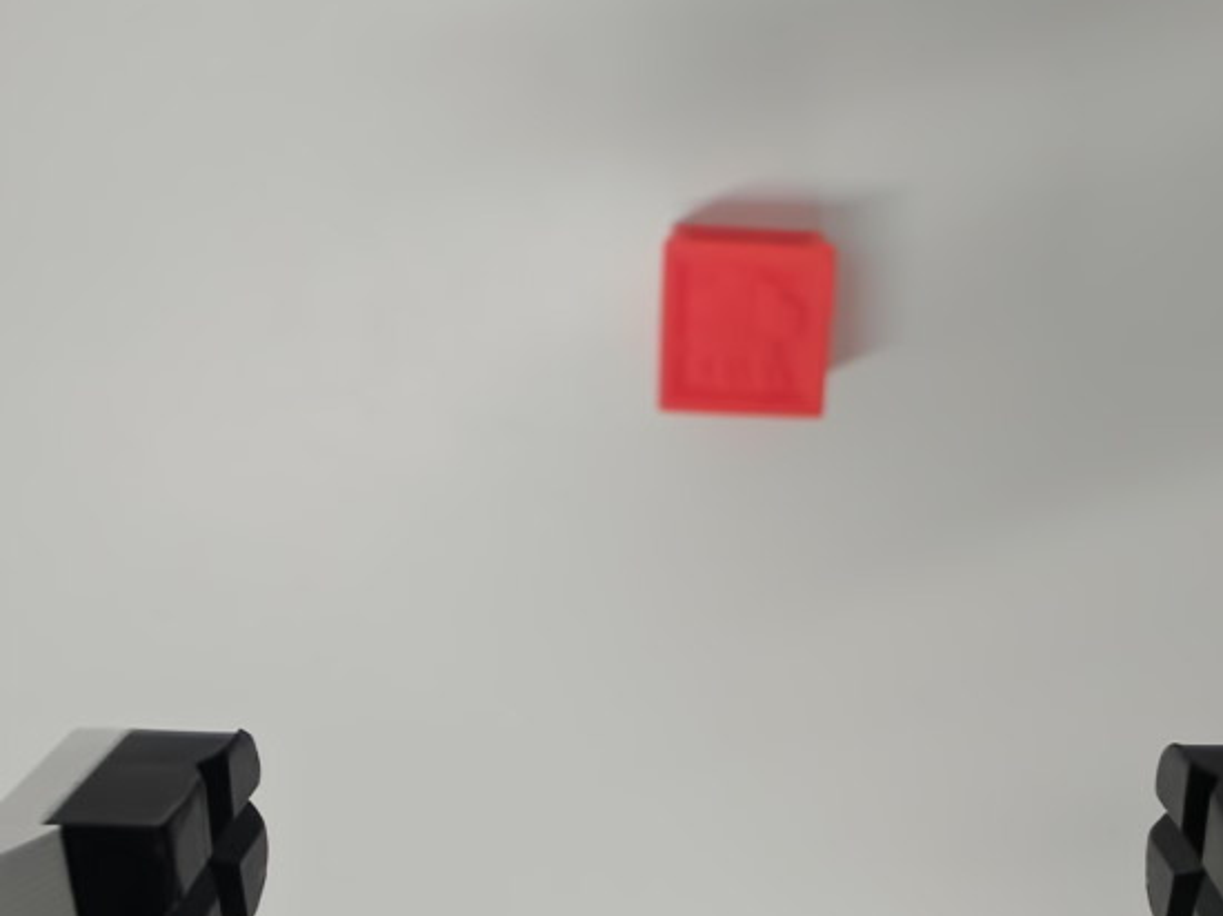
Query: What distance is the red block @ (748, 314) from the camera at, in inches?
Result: approx. 14.0 inches
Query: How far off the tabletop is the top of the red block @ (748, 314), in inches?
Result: approx. 2.0 inches
